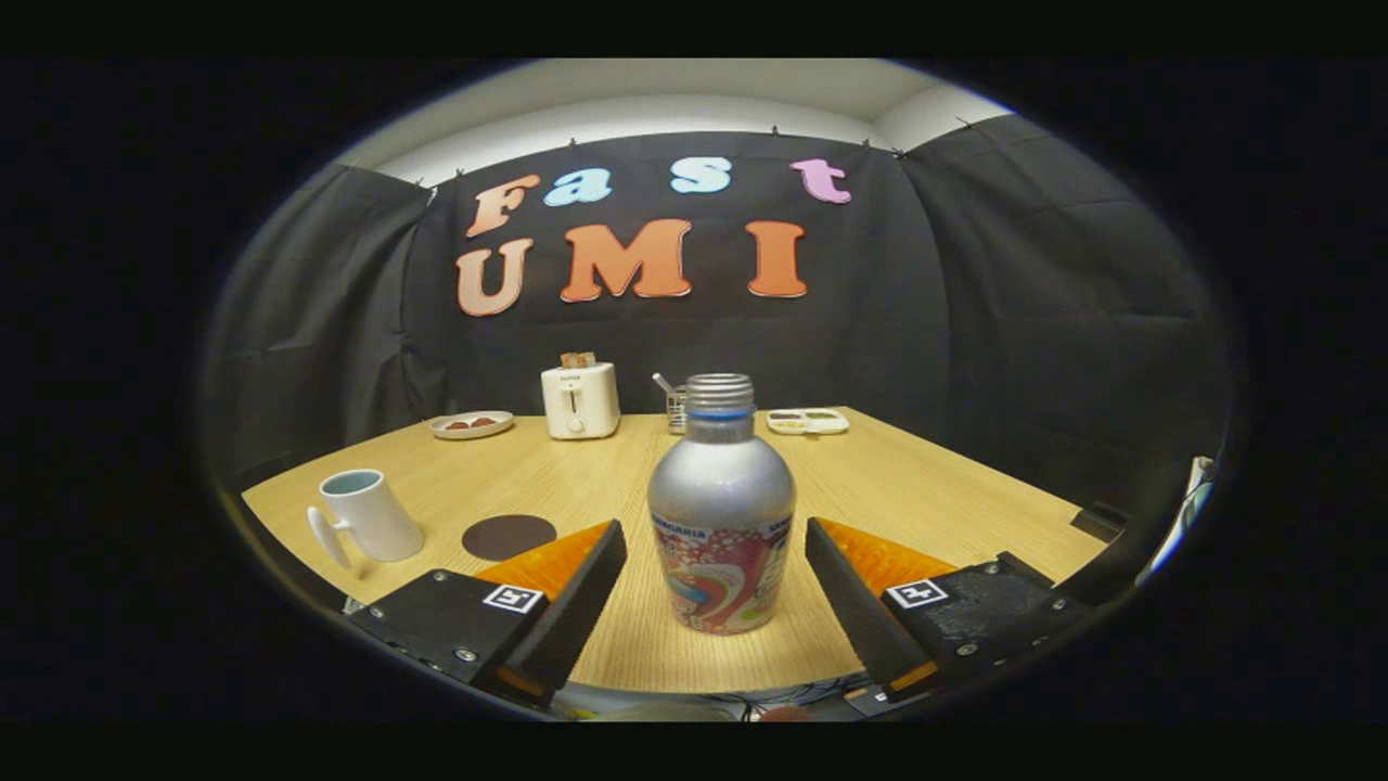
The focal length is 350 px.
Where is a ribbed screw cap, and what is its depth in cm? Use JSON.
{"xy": [720, 393], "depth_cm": 14.9}
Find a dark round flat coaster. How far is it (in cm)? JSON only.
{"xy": [509, 536], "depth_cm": 28.7}
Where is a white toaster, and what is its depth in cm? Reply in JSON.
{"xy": [580, 399], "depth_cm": 68.0}
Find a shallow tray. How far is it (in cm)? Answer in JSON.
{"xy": [807, 421], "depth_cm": 71.4}
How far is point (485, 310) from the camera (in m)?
0.98
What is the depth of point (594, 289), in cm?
95.8
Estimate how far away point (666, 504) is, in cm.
14.9
